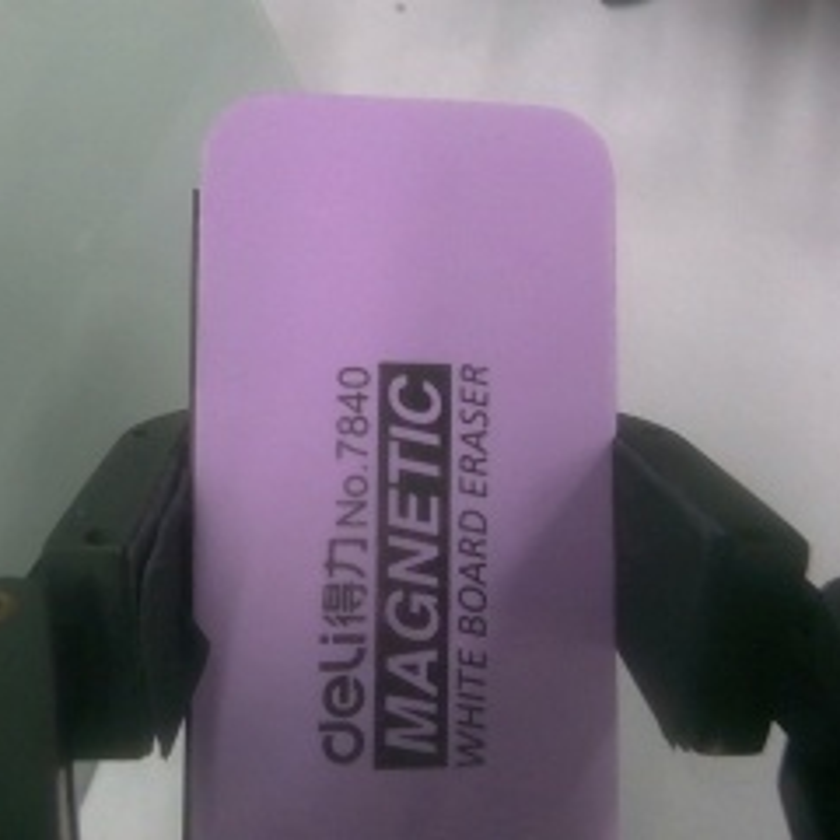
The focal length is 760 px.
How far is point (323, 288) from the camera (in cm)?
8.1
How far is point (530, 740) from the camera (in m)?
0.080
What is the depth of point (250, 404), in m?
0.080
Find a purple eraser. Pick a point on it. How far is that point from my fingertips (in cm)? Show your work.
Where the fingertips would meet: pixel (383, 470), depth ≈ 11.4 cm
Purple eraser: pixel (404, 715), depth ≈ 7.8 cm
Forward = object depth - fingertip depth = 7.8 - 11.4 = -3.6 cm
Right of the fingertips ≈ -0.1 cm
Down from the fingertips ≈ 2.3 cm
Straight-line distance = √(forward² + right² + down²) = √((-3.6)² + (-0.1)² + 2.3²) = 4.3 cm
